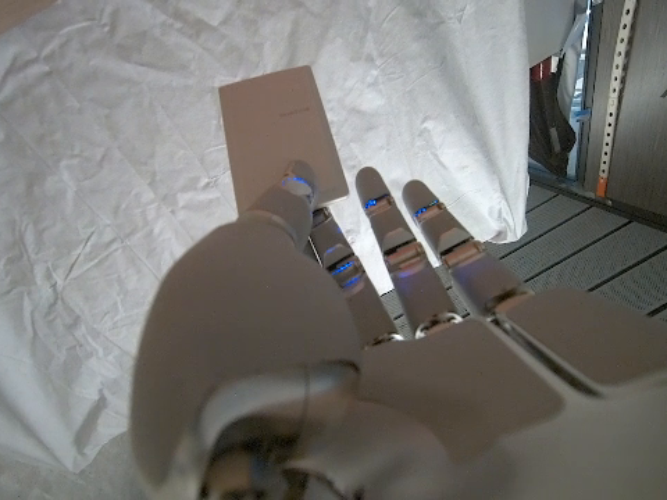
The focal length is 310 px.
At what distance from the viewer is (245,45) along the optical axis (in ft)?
1.879

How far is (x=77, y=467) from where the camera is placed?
0.885 m

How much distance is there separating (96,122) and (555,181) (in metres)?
2.315

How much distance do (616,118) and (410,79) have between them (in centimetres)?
151.1

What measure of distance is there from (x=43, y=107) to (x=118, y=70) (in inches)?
5.76

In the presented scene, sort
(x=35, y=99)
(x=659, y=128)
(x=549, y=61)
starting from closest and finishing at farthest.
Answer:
(x=35, y=99) → (x=659, y=128) → (x=549, y=61)

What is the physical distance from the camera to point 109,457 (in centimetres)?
118.6

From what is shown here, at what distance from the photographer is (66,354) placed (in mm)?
715

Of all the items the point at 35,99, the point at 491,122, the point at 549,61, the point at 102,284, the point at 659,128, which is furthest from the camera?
the point at 549,61

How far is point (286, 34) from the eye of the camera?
0.586 m

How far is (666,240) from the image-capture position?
4.845ft

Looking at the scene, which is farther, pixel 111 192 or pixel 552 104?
pixel 552 104

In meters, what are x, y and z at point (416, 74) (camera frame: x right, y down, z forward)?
(0.170, -0.338, 0.682)

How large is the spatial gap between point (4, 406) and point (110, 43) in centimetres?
88.7

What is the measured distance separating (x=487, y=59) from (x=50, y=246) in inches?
39.52

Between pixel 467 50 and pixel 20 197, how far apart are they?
94.4cm

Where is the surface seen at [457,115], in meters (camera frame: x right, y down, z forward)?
(0.279, -0.279, 0.746)

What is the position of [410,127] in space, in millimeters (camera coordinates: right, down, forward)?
(170, -253, 727)

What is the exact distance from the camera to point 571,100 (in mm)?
1763

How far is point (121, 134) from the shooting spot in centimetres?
56.5

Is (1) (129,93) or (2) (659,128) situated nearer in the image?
(1) (129,93)

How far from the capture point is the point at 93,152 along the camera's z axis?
56.0cm
